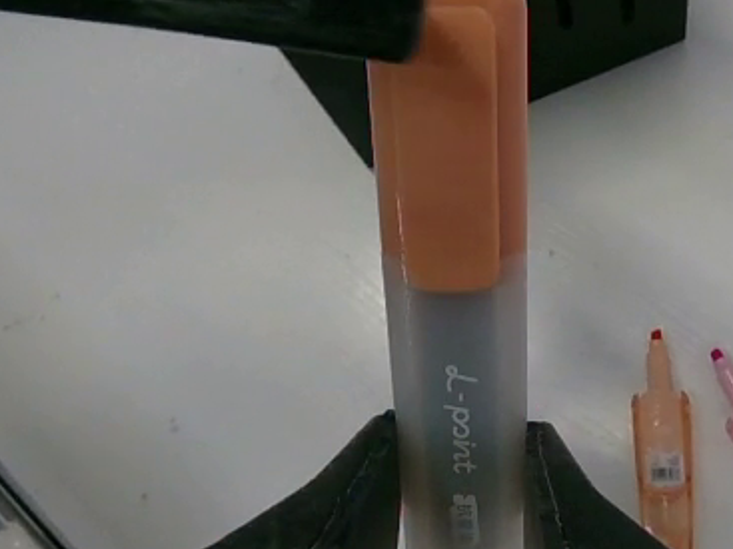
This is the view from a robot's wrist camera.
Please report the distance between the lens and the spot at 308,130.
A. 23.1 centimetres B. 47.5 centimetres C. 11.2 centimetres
B. 47.5 centimetres
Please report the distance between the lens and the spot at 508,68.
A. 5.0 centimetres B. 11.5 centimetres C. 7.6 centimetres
B. 11.5 centimetres
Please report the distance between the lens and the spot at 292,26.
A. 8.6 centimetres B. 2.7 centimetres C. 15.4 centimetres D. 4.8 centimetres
A. 8.6 centimetres
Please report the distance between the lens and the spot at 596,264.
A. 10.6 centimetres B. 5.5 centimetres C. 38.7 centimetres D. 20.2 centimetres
C. 38.7 centimetres
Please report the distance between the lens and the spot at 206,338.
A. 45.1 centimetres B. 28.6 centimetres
A. 45.1 centimetres
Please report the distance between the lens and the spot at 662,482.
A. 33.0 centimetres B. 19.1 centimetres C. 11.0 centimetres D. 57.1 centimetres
A. 33.0 centimetres
